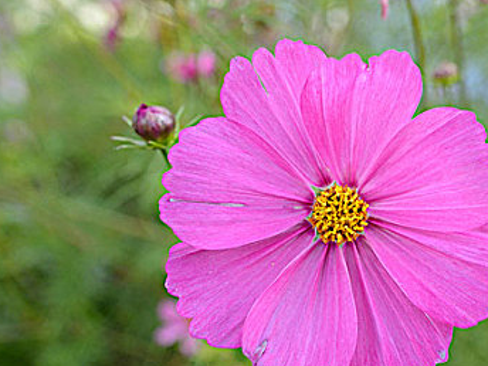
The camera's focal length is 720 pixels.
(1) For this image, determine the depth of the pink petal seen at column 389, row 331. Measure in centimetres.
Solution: 15.1 cm
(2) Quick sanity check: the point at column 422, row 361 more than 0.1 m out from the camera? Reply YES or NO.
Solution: YES
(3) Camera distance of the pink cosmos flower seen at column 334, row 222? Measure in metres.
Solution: 0.159 m
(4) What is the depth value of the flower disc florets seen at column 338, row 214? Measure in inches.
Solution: 6.3 in
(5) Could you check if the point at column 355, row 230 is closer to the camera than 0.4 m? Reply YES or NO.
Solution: YES
